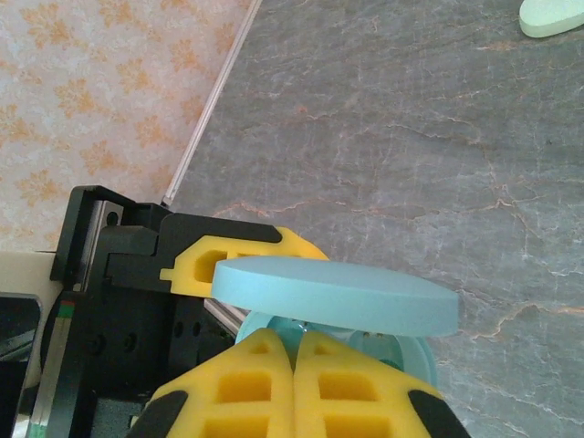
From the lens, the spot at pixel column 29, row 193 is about 518 mm away.
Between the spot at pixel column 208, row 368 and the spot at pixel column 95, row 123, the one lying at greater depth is the spot at pixel column 95, row 123.
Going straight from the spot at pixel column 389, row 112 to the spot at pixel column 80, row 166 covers 471 mm.
